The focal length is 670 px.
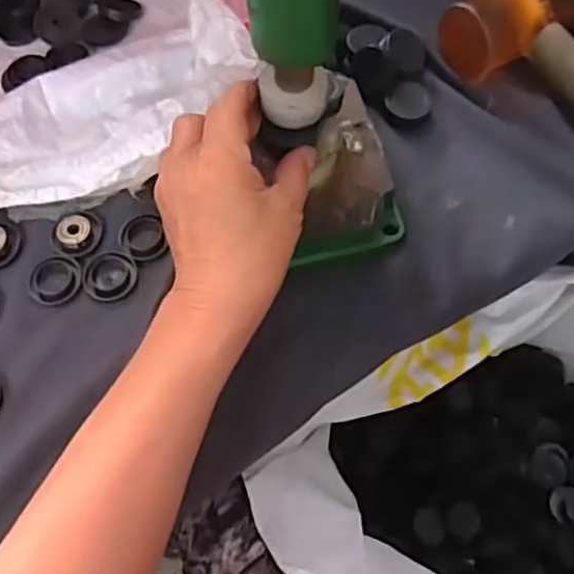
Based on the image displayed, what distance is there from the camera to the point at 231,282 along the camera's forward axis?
337mm

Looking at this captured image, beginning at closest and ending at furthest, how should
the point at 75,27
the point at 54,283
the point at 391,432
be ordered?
the point at 54,283
the point at 75,27
the point at 391,432

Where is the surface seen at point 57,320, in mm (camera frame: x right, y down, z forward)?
(-144, 21, 423)

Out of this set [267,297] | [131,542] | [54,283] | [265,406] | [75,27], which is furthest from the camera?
[75,27]

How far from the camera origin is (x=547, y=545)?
57.8 cm

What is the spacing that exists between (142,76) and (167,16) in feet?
0.256

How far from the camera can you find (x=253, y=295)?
1.126ft

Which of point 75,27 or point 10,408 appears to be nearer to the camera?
point 10,408

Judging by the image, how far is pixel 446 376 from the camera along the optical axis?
516 mm

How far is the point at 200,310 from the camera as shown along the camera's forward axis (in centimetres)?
33.8

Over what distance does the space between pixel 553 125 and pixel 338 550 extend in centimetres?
32.7

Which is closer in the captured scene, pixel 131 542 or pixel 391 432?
pixel 131 542

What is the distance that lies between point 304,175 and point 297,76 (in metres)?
0.055

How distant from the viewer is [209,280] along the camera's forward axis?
34.0 centimetres

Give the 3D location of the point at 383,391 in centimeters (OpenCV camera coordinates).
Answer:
(7.2, 7.8, 50.0)

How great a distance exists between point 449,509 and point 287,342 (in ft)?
1.008

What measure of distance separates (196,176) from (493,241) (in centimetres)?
20.9

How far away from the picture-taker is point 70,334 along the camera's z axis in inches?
16.51

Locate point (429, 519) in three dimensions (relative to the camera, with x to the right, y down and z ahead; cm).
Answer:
(12.7, 20.8, 60.6)

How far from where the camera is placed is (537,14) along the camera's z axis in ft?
1.506

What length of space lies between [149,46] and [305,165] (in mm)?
168

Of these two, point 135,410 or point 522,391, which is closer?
point 135,410

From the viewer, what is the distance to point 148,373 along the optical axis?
328 millimetres
